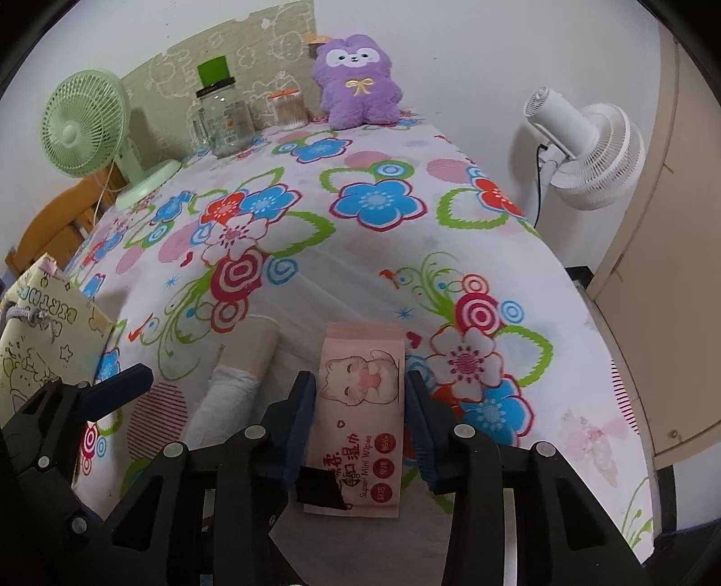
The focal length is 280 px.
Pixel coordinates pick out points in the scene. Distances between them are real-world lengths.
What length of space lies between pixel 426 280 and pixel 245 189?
24.3 cm

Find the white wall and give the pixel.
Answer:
(473, 54)

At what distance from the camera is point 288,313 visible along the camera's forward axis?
0.534 ft

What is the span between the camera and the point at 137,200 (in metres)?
0.374

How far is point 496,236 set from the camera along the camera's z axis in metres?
0.185

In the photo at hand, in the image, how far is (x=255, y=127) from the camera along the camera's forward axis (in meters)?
0.470

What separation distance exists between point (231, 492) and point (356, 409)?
68mm

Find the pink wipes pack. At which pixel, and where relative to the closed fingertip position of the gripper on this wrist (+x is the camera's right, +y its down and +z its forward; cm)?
[361, 406], offset (0.0, 0.5, -1.6)

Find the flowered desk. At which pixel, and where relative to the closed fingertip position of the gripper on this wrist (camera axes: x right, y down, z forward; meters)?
(370, 253), offset (0.007, -0.074, 0.057)

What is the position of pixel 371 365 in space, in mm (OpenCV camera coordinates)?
(6, 25, 124)

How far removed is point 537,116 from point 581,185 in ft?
0.528

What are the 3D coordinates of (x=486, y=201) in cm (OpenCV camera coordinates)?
(11.4, -9.5, 21.5)

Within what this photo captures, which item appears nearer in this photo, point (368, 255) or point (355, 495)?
point (355, 495)

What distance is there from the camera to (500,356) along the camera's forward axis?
0.130m

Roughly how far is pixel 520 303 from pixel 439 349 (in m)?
0.062

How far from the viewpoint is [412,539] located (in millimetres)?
85

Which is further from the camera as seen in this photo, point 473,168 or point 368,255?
point 473,168

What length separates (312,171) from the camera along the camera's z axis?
28.3cm

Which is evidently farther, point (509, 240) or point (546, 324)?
point (509, 240)

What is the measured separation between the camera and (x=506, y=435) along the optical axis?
106 mm
